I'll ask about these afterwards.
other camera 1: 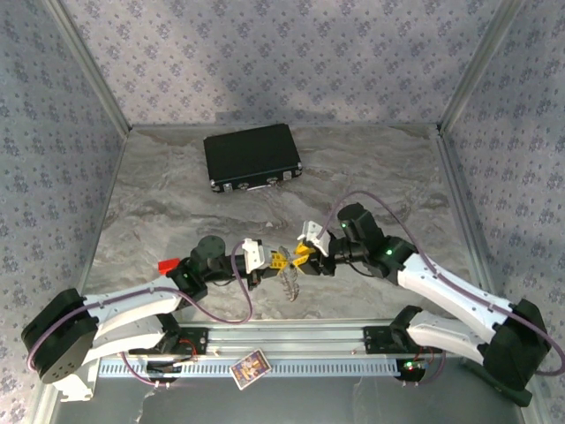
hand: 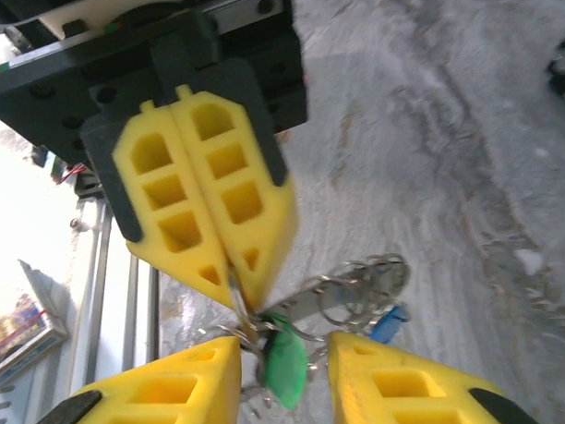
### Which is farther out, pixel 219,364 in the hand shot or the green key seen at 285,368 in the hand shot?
The green key seen at 285,368 in the hand shot is the more distant one.

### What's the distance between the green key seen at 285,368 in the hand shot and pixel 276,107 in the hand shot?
10 cm

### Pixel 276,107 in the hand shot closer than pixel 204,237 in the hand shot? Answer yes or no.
No.

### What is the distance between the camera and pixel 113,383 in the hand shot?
The camera is 7 cm from pixel 113,383 in the hand shot.

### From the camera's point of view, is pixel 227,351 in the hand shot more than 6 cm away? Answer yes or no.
Yes.

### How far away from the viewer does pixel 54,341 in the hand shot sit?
Pixel 54,341 in the hand shot sits about 27 cm away.

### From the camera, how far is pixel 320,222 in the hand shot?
Approximately 32 cm.

